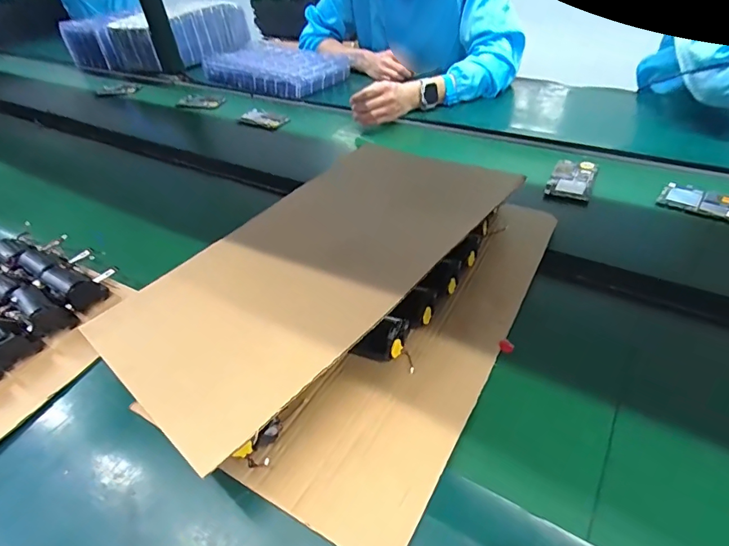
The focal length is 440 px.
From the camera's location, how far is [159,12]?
105.0 cm

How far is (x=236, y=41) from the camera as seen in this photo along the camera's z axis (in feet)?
4.368

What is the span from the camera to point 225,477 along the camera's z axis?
1.277 feet

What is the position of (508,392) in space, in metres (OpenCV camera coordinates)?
(0.144, 0.120, 0.439)

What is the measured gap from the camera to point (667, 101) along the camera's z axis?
3.137ft

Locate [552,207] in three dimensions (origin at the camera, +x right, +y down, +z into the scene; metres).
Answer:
(0.296, -0.102, 0.689)

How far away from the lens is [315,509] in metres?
0.361

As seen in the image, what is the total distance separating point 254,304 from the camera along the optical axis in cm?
57.9

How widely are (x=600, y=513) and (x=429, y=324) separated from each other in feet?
0.765

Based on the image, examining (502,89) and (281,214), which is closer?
(281,214)

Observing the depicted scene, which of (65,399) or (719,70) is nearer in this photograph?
(65,399)

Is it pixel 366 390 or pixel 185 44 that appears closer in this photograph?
pixel 366 390

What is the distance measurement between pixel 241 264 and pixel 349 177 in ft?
0.639

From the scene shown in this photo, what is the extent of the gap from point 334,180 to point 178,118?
3.006 ft

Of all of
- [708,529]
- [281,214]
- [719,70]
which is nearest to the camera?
[708,529]

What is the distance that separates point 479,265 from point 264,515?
0.378m

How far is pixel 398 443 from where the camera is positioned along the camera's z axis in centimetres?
39.8

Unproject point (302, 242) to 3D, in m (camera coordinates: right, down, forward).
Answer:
(-0.087, -0.042, 0.617)

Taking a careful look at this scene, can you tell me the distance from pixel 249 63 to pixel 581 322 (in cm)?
96.6

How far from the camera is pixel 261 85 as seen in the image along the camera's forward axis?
1083 millimetres

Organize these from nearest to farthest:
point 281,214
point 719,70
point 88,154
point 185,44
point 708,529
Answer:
point 708,529 < point 281,214 < point 719,70 < point 88,154 < point 185,44

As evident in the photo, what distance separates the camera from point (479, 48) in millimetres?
990

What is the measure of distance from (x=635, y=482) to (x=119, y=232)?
0.841 meters
